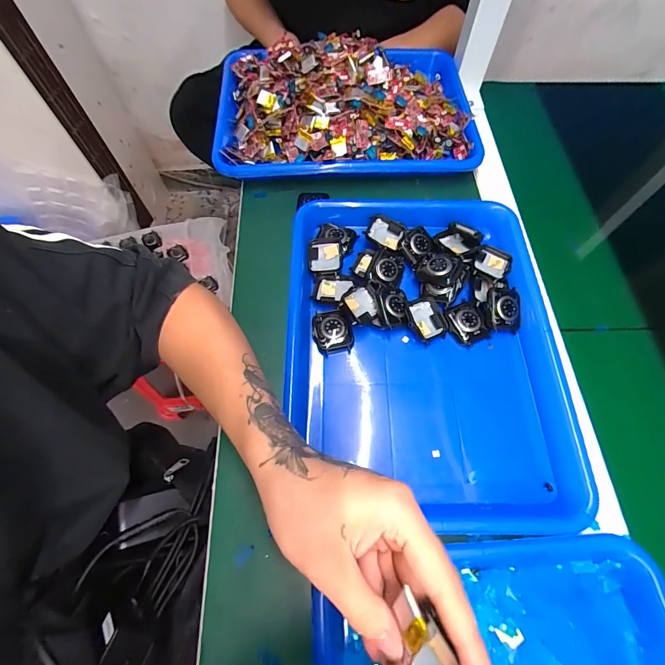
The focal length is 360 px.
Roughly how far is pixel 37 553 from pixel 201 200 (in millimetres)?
1366

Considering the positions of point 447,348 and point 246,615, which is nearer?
point 246,615

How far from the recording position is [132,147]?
1.151 meters

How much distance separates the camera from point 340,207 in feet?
1.344

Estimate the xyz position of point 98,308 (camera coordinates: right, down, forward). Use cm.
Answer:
(-18.2, -1.9, 27.6)

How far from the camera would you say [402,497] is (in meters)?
0.189

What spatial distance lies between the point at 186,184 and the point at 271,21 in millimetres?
760

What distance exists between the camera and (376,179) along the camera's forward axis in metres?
0.454

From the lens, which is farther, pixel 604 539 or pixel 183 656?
pixel 183 656

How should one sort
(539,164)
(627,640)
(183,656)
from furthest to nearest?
(539,164) > (183,656) > (627,640)

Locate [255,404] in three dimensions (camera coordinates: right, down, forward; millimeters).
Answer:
(-53, 50, 244)

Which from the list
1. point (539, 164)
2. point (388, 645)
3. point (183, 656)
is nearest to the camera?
point (388, 645)

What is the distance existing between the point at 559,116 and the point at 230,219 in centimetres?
111.7

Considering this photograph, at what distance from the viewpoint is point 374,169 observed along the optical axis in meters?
0.429

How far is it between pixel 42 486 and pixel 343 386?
0.808 ft

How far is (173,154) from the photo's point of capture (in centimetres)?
131.0

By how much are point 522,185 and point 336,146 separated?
493 millimetres

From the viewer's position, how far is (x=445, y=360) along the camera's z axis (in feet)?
1.146

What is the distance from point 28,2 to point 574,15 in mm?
1292

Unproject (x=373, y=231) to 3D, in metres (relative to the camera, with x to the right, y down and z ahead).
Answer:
(0.046, -0.112, 0.396)

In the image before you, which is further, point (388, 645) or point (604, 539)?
point (604, 539)

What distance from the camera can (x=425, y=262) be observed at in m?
0.373

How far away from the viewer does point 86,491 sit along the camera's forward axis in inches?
11.76
